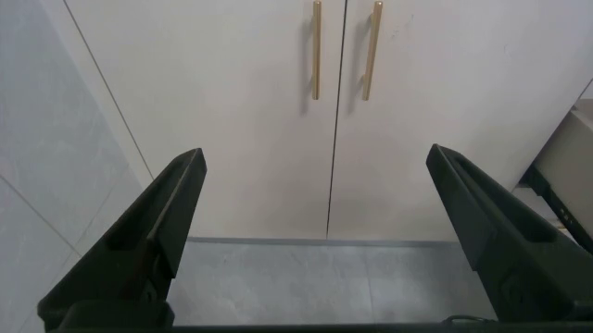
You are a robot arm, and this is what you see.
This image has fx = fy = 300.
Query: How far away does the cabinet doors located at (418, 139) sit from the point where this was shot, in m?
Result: 0.519
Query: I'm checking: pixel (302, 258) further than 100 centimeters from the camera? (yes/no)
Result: No
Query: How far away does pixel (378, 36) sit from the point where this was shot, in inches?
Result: 15.7
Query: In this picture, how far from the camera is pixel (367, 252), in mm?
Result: 822
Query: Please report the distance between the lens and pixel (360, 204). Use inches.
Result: 25.2
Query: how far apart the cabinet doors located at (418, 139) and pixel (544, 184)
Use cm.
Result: 30.9
